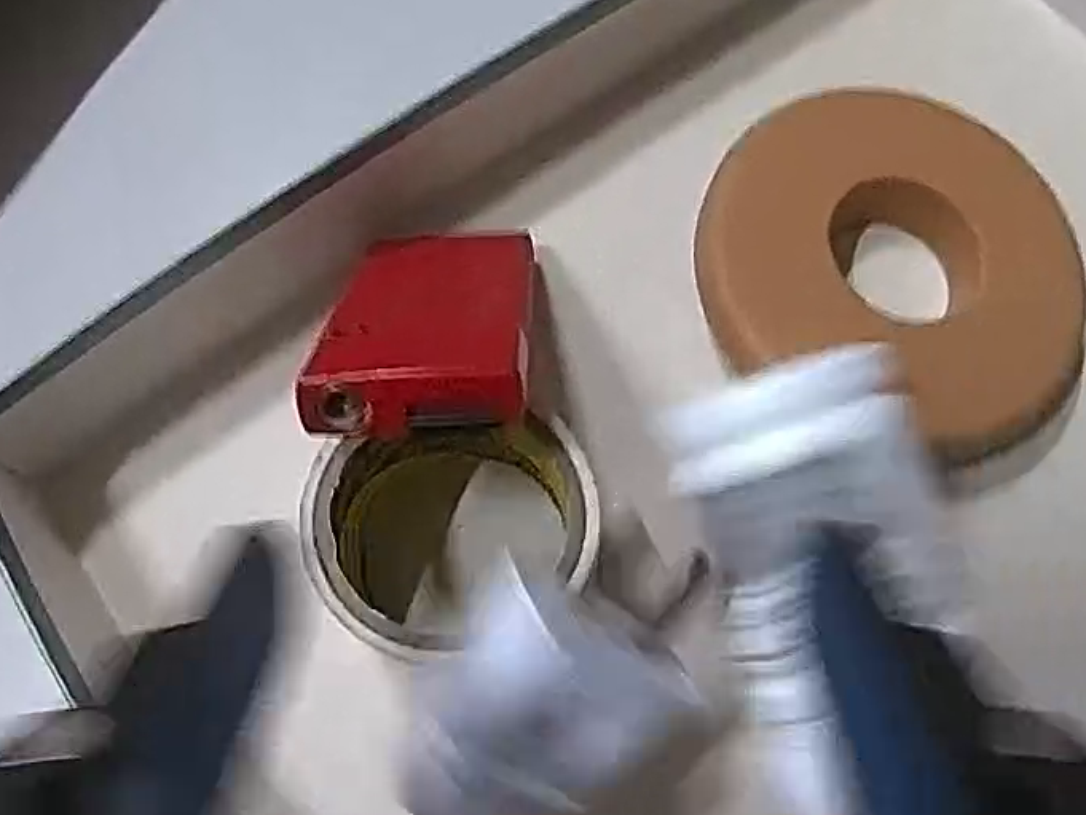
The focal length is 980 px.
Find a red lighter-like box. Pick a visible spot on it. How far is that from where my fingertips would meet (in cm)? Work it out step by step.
Where the fingertips would meet: at (541, 551), depth ≈ 13.1 cm
Red lighter-like box: at (428, 332), depth ≈ 15.3 cm
Ahead = object depth - fingertip depth = 15.3 - 13.1 = 2.2 cm
Right of the fingertips ≈ -1.8 cm
Down from the fingertips ≈ -2.9 cm
Distance = sqrt(ahead^2 + right^2 + down^2) = sqrt(2.2^2 + (-1.8)^2 + (-2.9)^2) = 4.1 cm
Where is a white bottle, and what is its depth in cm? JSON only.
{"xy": [791, 447], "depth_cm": 14.4}
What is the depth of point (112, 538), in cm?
18.0
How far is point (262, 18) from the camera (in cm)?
80.5
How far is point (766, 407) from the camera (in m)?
0.146
